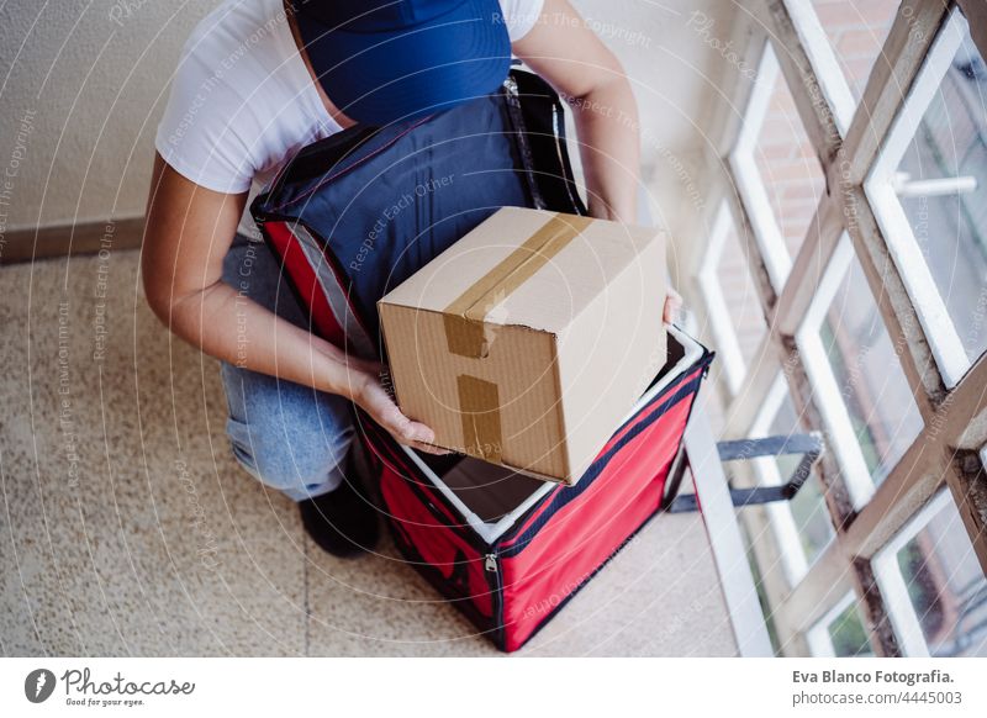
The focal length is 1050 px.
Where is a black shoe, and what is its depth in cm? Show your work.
Pixel: (341, 521)
Opposite edges: (300, 501), (376, 540)
Apparent span = sqrt((376 - 300)**2 + (540 - 501)**2) = 85 px
Physical span ~ 14.1 cm
Depth = focal length * physical span / apparent span = 1050 * 14.1 / 85 = 174.2 cm
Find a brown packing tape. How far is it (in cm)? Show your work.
Pixel: (505, 284)
Opposite edges: (447, 344), (573, 215)
Apparent span = sqrt((573 - 447)**2 + (344 - 215)**2) = 180 px
Physical span ~ 20.8 cm
Depth = focal length * physical span / apparent span = 1050 * 20.8 / 180 = 121.3 cm
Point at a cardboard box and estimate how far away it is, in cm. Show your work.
Pixel: (531, 338)
Opposite edges: (402, 410), (664, 262)
Apparent span = sqrt((664 - 402)**2 + (410 - 262)**2) = 301 px
Physical span ~ 35.3 cm
Depth = focal length * physical span / apparent span = 1050 * 35.3 / 301 = 123.1 cm
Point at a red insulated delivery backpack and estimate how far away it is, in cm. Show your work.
Pixel: (385, 242)
Opposite edges: (385, 128), (563, 602)
Apparent span = sqrt((563 - 385)**2 + (602 - 128)**2) = 506 px
Physical span ~ 69.1 cm
Depth = focal length * physical span / apparent span = 1050 * 69.1 / 506 = 143.4 cm
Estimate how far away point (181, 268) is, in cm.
135.2
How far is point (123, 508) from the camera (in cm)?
178.0
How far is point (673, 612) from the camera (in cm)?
166.4
